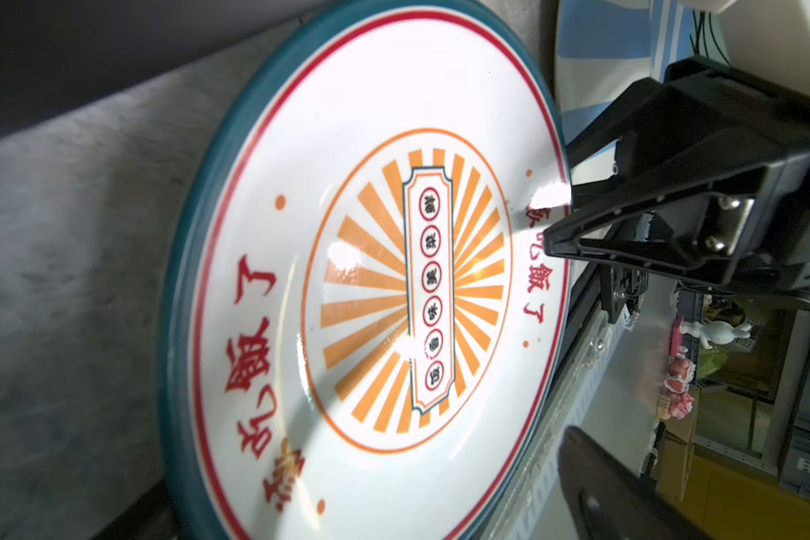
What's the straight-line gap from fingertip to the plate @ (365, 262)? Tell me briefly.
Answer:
About 0.051 m from the plate @ (365, 262).
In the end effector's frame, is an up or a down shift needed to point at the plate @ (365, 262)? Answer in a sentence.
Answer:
It's up.
